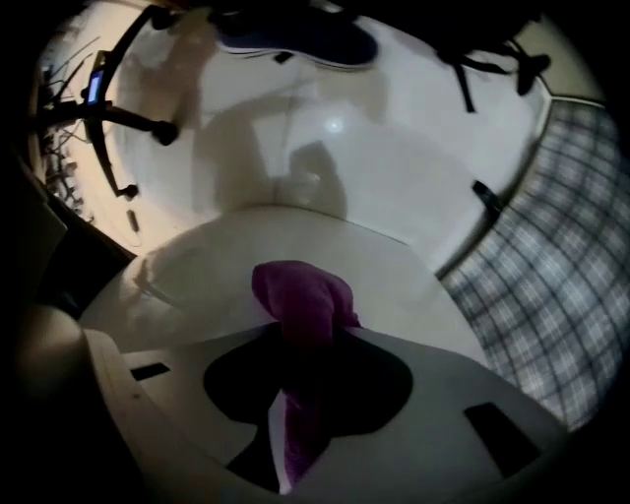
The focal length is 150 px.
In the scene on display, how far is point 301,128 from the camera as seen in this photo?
22.9 centimetres

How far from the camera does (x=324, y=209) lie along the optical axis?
0.32m

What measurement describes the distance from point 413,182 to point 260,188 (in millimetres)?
330

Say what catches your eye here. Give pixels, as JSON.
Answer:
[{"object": "toilet", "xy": [394, 285]}, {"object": "purple cloth", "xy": [295, 291]}]

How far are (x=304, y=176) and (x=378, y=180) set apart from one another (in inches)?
5.93

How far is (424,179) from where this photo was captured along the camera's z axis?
25.2cm

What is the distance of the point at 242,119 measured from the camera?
219 mm

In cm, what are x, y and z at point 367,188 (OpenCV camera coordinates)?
(11.3, -13.1, 28.3)

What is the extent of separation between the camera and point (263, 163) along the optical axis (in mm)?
273

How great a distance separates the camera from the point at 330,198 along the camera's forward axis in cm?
30.6

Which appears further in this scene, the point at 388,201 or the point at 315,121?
the point at 388,201

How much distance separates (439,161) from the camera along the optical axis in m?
0.22

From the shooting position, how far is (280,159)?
267 millimetres

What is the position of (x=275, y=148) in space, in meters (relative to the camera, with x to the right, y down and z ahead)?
(-0.075, -0.204, 0.253)

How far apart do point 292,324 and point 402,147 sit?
336 mm
